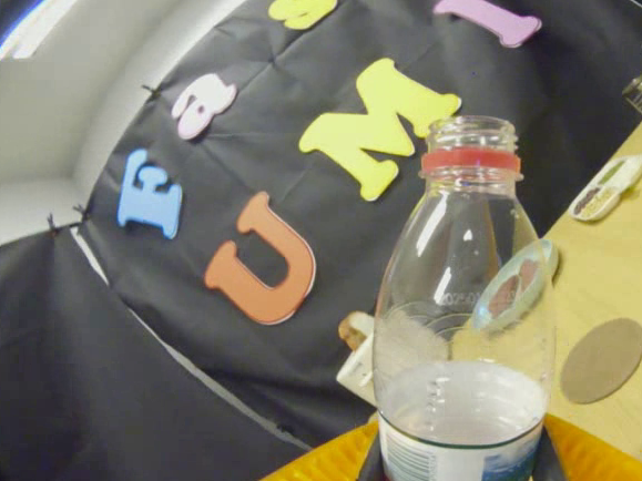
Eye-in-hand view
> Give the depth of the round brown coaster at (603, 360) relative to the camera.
around 24.9 centimetres
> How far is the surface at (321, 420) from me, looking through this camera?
around 89.0 centimetres
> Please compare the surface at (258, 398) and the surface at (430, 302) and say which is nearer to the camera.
the surface at (430, 302)
